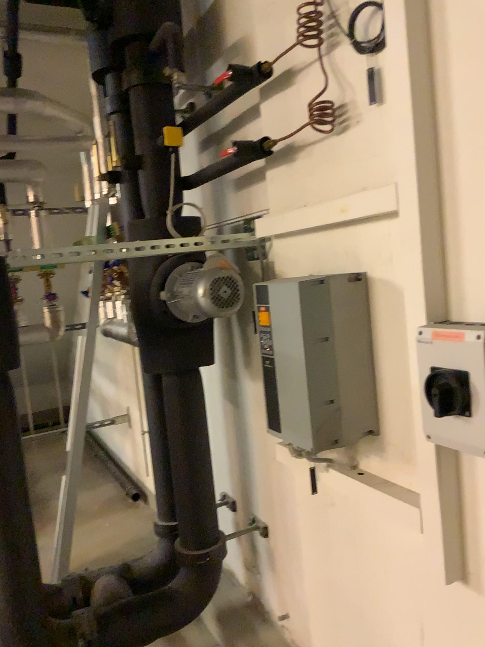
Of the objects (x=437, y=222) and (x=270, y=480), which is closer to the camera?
(x=437, y=222)

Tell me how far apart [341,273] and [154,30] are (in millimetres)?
1028

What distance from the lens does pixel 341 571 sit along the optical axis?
5.28ft

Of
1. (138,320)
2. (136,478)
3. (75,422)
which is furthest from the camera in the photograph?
(136,478)

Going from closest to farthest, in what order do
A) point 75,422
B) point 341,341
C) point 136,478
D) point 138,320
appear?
point 341,341 → point 138,320 → point 75,422 → point 136,478

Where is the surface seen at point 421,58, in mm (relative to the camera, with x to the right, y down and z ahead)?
(357, -511, 1061)

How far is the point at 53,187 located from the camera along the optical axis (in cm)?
372

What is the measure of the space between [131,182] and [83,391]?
5.75 feet

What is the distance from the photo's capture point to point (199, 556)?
203 centimetres

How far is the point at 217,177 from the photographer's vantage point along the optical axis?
1829 mm

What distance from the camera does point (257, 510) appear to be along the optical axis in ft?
7.29

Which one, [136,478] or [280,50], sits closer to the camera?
[280,50]

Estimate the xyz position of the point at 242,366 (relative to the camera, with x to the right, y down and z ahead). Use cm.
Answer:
(0, 20, 217)

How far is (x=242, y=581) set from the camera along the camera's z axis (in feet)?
7.87

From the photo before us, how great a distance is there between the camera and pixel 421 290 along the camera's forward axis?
1110 mm

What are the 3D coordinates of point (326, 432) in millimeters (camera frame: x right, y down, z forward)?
(204, 279, 1293)

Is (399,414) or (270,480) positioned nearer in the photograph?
(399,414)

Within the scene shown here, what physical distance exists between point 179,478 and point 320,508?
1.98 feet

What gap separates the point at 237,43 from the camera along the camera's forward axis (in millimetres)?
1835

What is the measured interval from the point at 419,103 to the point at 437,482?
0.79 metres

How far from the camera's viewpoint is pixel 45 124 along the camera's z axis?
2.92 meters

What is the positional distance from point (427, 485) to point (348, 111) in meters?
0.90

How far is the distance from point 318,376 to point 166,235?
0.83m
